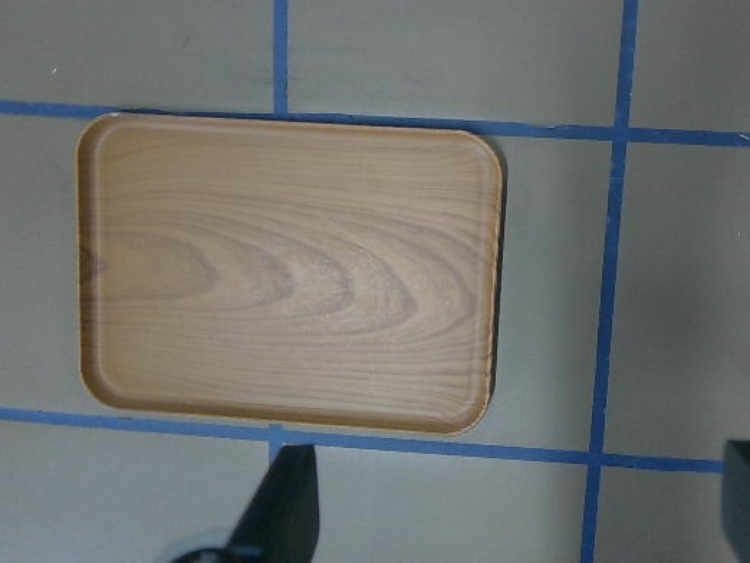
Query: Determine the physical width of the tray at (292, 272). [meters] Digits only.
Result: 0.313
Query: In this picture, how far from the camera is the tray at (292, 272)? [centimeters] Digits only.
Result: 49.5
